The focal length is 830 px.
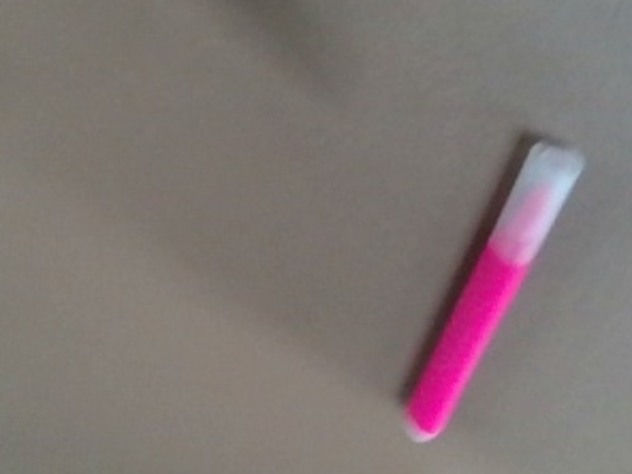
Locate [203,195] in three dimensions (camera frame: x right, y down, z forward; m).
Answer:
(-0.033, -0.012, 0.253)

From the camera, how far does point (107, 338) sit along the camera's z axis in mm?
300

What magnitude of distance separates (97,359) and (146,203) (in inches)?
3.19

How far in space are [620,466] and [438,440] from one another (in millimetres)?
78

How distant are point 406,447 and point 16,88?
0.202 meters

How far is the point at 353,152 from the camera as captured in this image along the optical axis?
0.782 ft

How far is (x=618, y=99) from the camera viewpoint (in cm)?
22.0

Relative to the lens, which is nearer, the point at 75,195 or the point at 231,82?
the point at 231,82

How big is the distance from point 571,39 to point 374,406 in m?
0.164

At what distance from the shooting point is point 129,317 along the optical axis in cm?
29.1

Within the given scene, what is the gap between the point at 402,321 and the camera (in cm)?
28.4

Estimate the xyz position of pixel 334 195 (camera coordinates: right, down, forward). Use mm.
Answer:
(6, -12, 249)

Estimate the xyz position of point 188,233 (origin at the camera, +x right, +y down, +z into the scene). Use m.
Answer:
(-0.040, -0.001, 0.264)

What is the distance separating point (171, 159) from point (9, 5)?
5.9 centimetres

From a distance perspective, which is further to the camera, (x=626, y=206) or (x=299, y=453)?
(x=299, y=453)

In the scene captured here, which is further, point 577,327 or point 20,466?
point 20,466

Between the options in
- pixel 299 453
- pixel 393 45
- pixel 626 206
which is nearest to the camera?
pixel 393 45

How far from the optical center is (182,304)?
0.285 m

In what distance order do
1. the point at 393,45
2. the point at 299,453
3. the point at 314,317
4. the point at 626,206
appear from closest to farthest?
1. the point at 393,45
2. the point at 626,206
3. the point at 314,317
4. the point at 299,453

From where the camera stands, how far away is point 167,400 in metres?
0.322

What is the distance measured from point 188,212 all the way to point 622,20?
13.6 centimetres

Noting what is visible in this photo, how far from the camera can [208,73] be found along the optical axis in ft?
0.735

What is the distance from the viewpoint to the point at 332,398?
0.315m
